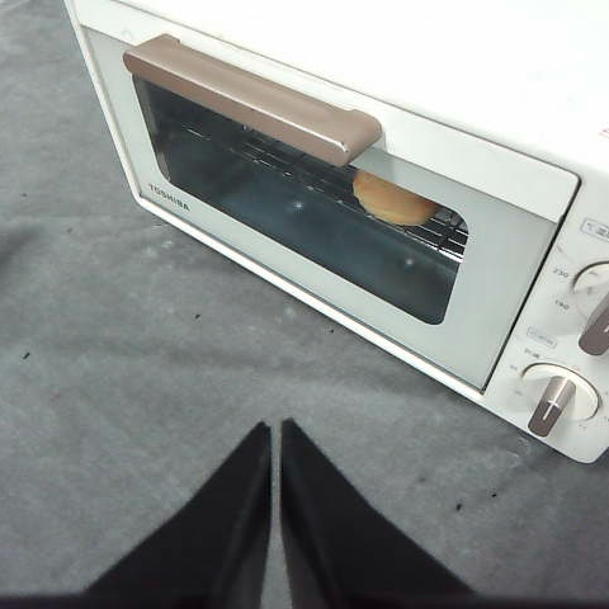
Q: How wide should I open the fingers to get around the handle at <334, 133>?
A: 2.4 centimeters.
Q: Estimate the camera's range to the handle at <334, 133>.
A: 23.2 centimeters.
